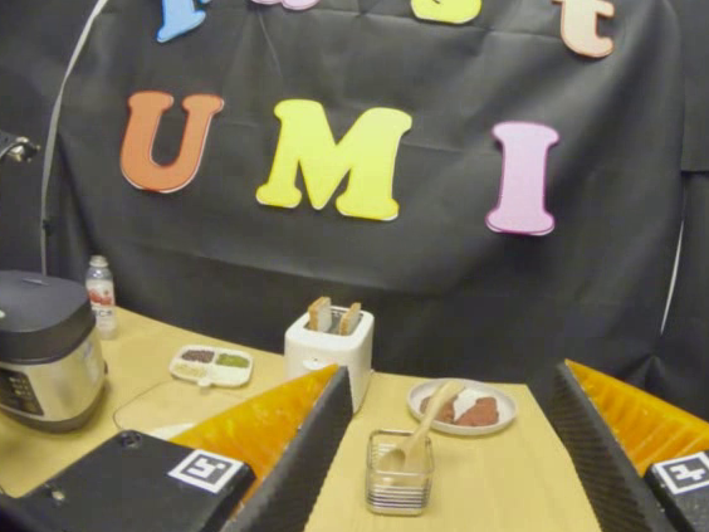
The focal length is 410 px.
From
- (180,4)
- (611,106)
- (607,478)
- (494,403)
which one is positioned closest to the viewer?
(607,478)

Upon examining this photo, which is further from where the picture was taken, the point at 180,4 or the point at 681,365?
the point at 180,4

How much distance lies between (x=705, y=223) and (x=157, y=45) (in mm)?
1617

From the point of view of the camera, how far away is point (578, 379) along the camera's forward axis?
132 mm

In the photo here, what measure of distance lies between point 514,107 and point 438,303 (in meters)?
0.586

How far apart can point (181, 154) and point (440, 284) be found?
776 mm

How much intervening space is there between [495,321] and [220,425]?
903mm

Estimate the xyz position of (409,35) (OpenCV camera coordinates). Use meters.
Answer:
(0.114, -0.681, 0.905)

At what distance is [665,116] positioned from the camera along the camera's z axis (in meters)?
0.793

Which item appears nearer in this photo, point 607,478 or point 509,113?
point 607,478

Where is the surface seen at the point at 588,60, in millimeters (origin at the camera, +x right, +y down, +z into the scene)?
(612, -625, 830)

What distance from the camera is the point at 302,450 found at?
108 mm

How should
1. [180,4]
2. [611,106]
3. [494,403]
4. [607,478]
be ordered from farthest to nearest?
1. [180,4]
2. [611,106]
3. [494,403]
4. [607,478]

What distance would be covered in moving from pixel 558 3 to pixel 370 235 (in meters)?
0.940

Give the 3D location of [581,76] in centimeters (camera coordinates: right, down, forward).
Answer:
(57.9, -56.4, 83.6)

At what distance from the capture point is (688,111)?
75.6 cm

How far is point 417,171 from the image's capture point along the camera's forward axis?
934mm

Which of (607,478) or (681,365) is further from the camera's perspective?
(681,365)

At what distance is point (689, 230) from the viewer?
77.1 centimetres

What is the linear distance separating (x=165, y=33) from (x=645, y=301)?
1.620 m

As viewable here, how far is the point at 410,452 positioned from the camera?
428 millimetres

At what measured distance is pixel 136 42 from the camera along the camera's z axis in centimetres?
93.7

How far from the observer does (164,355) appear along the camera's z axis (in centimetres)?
79.6
